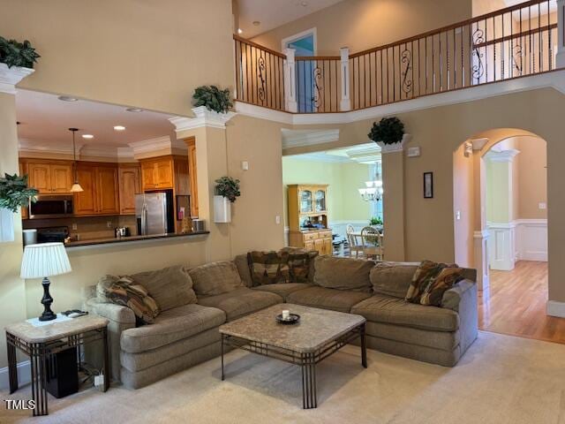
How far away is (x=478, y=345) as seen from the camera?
395 centimetres

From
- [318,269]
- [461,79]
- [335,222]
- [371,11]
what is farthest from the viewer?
[335,222]

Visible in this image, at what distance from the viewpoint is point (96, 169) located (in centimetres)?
738

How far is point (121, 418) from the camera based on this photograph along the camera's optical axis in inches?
111

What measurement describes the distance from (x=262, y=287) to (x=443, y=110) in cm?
352

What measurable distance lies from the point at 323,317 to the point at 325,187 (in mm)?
6422

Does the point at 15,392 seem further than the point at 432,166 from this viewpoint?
No

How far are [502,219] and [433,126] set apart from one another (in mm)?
3915

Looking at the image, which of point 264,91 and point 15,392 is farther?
point 264,91

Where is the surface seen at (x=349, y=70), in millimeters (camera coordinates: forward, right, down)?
(6879, 1175, -2498)

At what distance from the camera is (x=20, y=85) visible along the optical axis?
3.50 meters

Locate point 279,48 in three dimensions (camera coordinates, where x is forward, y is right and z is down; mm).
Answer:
(8695, -69, -3649)

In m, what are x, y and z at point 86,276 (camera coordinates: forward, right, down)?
(3.99, -2.01, 0.66)

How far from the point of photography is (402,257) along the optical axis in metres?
5.92

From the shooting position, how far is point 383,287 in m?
4.33

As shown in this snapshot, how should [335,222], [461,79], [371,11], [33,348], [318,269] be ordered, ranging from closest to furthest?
[33,348], [318,269], [461,79], [371,11], [335,222]

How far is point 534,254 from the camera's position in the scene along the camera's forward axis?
8.89 m

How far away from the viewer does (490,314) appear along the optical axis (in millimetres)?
4945

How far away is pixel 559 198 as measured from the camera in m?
4.68

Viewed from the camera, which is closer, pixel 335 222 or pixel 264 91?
pixel 264 91

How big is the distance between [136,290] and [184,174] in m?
3.66

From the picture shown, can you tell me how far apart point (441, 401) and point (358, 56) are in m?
5.26

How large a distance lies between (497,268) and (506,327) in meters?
4.05
